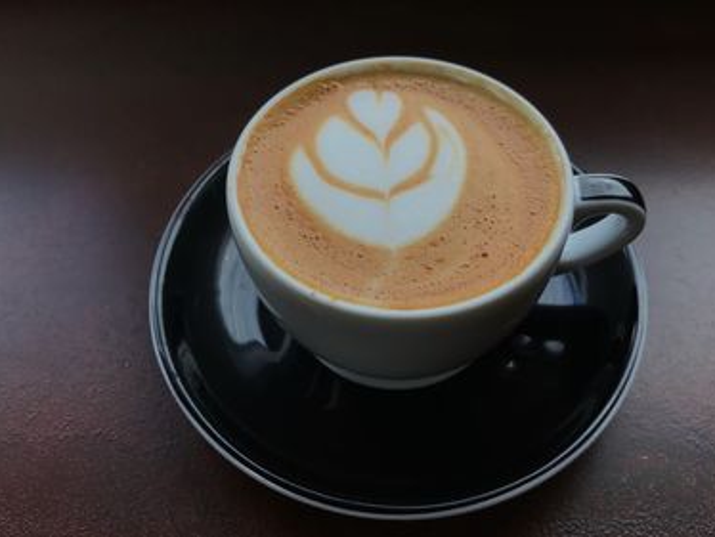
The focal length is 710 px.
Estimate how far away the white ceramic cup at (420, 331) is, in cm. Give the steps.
Edge pixels: (267, 308), (534, 107)
Physical size ≈ 8.9 cm
Apparent size = √((534 − 267)² + (308 − 107)²) = 334 px
Distance = focal length × physical size / apparent size = 710 × 8.9 / 334 = 18.9 cm
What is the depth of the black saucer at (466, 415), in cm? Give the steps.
Edge pixels: (148, 284), (626, 397)
Physical size ≈ 14.3 cm
Apparent size = √((626 − 148)² + (397 − 284)²) = 491 px
Distance = focal length × physical size / apparent size = 710 × 14.3 / 491 = 20.7 cm
